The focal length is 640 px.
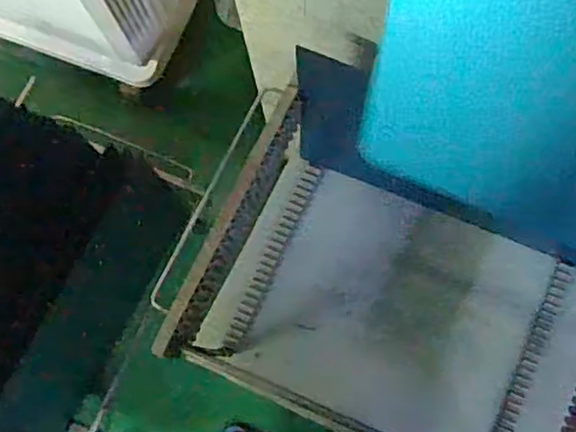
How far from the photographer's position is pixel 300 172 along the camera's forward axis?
1.064m

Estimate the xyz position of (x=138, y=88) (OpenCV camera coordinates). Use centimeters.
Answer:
(-36.6, -31.2, 162.5)

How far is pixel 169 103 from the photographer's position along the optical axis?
1.704m

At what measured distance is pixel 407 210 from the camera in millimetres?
1082

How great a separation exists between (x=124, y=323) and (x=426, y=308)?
2.309ft

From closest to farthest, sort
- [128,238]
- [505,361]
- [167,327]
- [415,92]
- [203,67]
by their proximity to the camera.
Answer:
1. [167,327]
2. [415,92]
3. [505,361]
4. [128,238]
5. [203,67]

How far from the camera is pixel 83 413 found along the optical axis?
4.602 ft

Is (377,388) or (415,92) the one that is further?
(377,388)

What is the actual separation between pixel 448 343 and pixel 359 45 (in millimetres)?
531

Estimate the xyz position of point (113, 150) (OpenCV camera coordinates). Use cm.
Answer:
(-35.7, -13.3, 134.7)

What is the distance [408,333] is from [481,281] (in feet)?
0.496

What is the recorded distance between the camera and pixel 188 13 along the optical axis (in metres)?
1.610

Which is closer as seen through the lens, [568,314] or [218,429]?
[568,314]

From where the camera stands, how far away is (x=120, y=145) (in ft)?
4.411

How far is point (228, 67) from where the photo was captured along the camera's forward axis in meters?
1.667

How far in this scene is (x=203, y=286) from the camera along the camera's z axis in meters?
0.818

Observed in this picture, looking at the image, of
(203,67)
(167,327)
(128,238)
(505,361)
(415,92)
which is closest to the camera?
(167,327)

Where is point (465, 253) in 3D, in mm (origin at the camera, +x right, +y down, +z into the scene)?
(298, 63, 1057)

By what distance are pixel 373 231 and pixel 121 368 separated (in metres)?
0.697

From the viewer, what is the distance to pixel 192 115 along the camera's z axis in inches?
67.40

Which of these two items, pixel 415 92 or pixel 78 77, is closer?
pixel 415 92

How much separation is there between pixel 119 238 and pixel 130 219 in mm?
50

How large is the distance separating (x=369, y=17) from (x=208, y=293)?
15.09 inches
